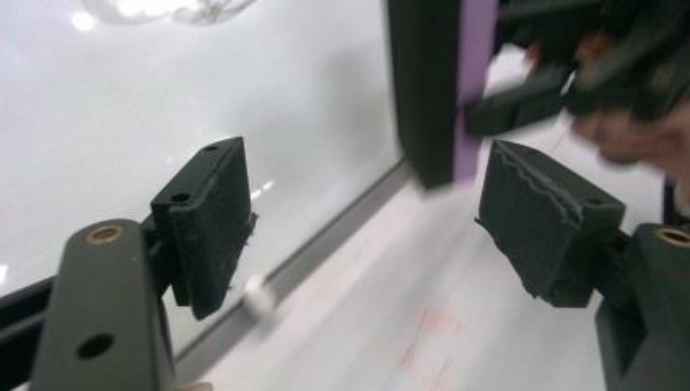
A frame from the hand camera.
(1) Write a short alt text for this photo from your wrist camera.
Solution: An open black gripper faces a glossy white panel while a blurry black and purple object is held nearby.
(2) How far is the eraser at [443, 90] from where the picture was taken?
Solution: Approximately 140 millimetres.
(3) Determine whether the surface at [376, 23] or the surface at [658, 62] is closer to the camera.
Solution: The surface at [658, 62].
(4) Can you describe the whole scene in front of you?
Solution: Your two dark gripper fingers are open in the foreground, with a shiny white panel and its grey edge behind them. Near the top, a blurry block that is black with a purple side is held by what looks like another dark gripper. A pale surface lies beyond the panel's edge.
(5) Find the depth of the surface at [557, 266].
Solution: Approximately 79 millimetres.
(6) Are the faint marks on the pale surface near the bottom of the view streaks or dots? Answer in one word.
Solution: Streaks
